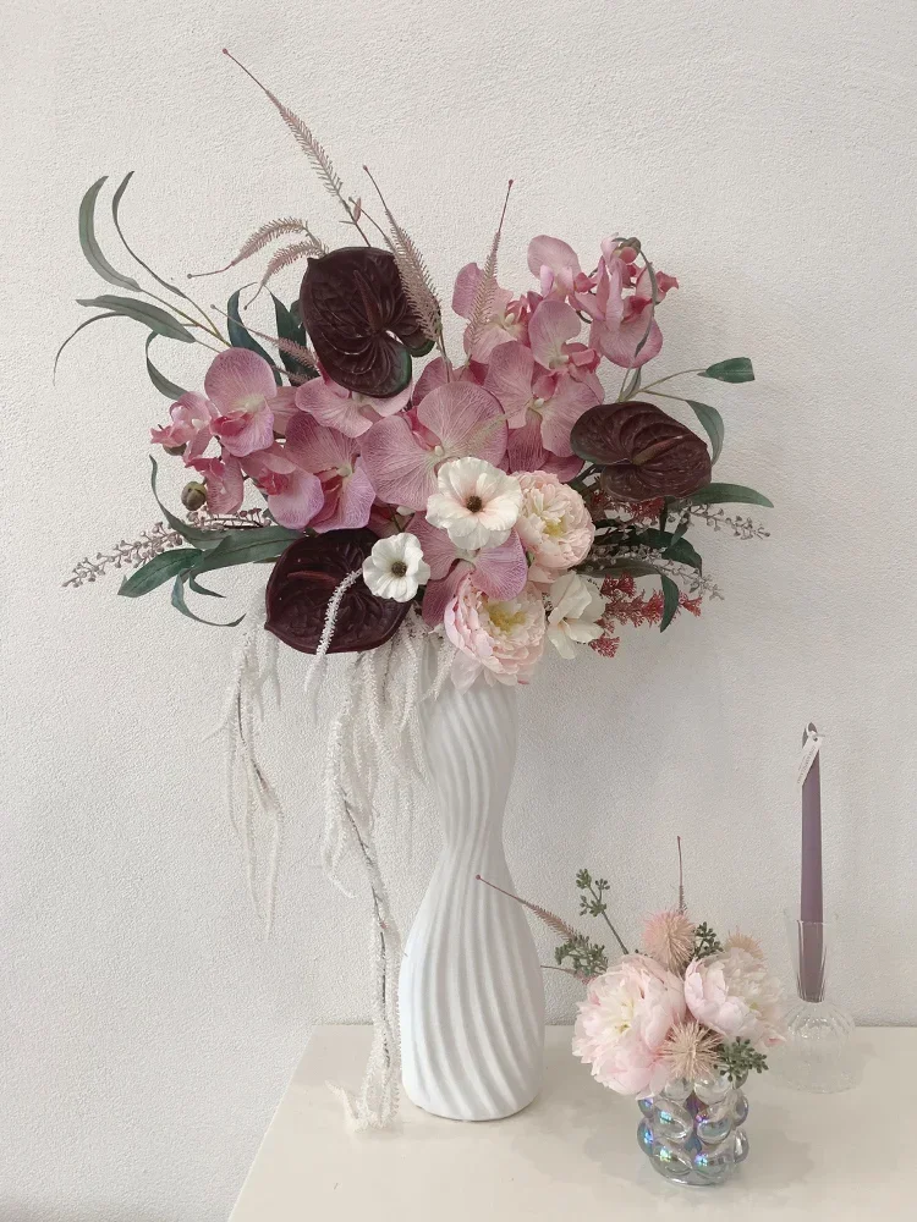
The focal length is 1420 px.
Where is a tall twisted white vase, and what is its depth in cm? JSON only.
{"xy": [472, 929], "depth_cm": 139.8}
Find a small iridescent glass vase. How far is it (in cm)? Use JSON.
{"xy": [695, 1130], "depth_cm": 128.9}
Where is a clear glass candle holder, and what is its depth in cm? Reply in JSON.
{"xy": [814, 1017], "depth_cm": 145.7}
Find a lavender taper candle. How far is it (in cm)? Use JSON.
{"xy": [811, 874], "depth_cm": 141.6}
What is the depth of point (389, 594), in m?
1.264
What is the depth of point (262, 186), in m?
1.577
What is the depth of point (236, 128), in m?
1.575
